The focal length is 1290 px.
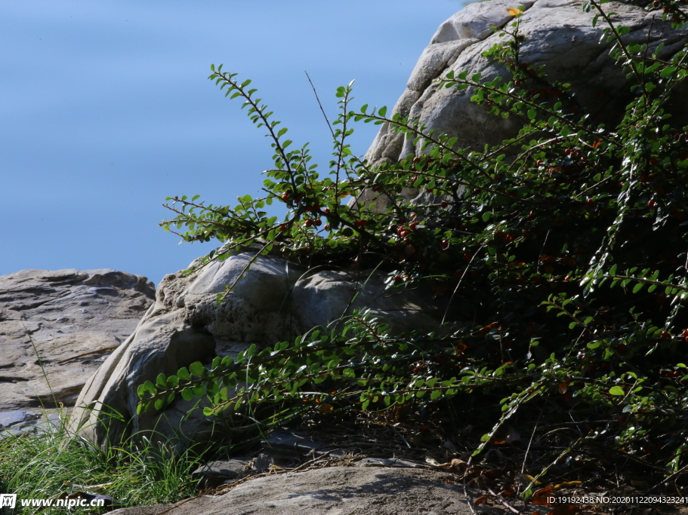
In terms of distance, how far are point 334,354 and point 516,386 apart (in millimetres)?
867

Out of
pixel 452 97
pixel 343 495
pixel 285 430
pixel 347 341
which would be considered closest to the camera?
pixel 343 495

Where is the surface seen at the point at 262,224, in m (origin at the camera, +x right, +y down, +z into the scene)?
(-0.43, -0.18, 6.82)

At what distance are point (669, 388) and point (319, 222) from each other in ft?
6.47

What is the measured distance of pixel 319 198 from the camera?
6.21 metres

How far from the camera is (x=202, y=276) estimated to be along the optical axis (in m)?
8.12

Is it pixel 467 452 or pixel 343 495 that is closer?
pixel 343 495

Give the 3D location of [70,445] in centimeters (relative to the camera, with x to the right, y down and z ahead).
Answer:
(-153, 105, 717)

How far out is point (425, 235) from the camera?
6.82m

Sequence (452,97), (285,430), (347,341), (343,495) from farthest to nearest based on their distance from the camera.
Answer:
(452,97), (285,430), (347,341), (343,495)

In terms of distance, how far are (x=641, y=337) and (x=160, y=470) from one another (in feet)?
8.25

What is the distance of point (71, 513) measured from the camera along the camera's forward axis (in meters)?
5.87

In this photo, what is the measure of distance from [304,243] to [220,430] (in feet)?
4.99

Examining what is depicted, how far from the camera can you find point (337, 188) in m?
6.30

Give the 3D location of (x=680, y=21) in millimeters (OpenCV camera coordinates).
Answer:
(1568, -1103, 6015)

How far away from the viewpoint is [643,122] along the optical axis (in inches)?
220

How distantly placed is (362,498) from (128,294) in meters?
11.0

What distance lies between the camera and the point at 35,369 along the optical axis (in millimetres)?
11279

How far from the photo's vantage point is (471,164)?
627 cm

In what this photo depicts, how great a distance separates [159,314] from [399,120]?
2.63 metres

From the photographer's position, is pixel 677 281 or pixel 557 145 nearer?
pixel 677 281

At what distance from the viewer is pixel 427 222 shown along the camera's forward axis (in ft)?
23.8

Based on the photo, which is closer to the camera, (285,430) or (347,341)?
(347,341)
